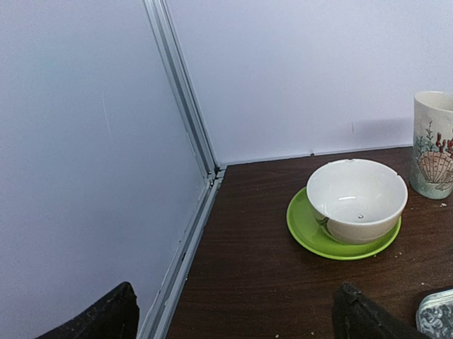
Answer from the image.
- Which edge of the image, left or right, is the gripper closer to than the shell-pattern mug is?
- Left.
- If you were moving the shell-pattern mug instead, would you move it right or left, as the camera sees it, to put it dead centre?
- Left.
- If the robot kept only the right half of the image, would the part of the green saucer @ (304,227) still be visible?
- Yes.
